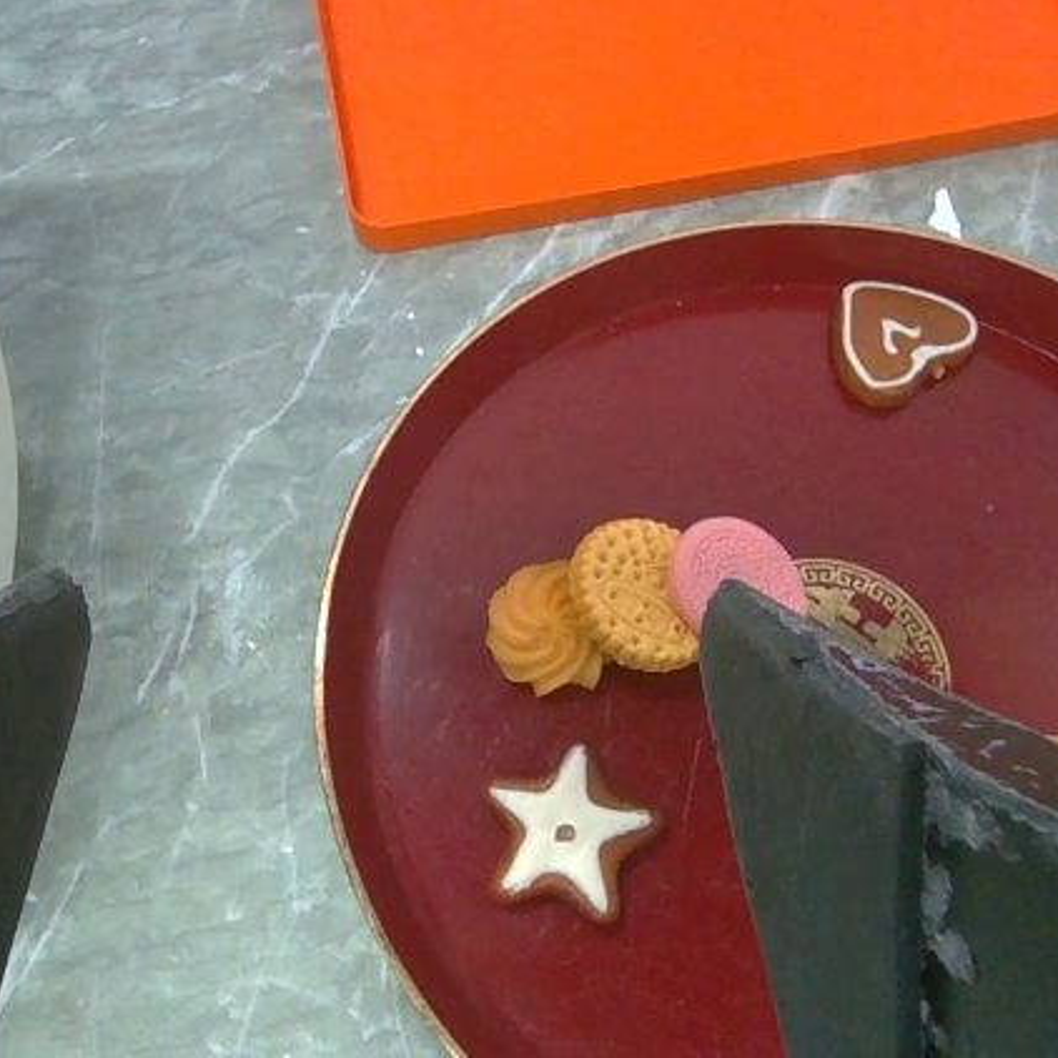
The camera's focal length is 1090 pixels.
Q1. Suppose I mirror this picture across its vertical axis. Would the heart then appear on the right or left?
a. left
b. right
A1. a.

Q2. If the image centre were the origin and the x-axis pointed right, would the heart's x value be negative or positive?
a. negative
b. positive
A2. b.

